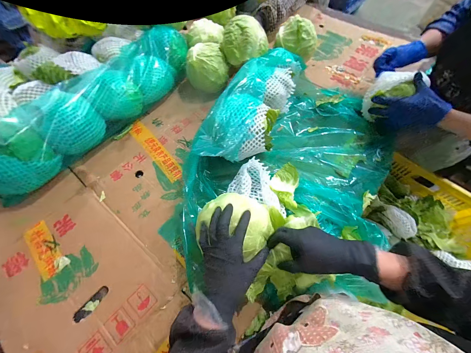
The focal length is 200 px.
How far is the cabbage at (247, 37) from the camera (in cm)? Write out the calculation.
Edge pixels: (221, 49), (263, 28)
True size: about 14.6 cm
Apparent size = sqrt((263 - 221)^2 + (49 - 28)^2) = 47 px
Distance = focal length * true size / apparent size = 200 * 14.6 / 47 = 62.1 cm
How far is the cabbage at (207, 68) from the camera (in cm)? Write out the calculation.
Edge pixels: (208, 42), (208, 93)
True size: about 16.9 cm
Apparent size = 93 - 42 = 51 px
Distance = focal length * true size / apparent size = 200 * 16.9 / 51 = 66.3 cm
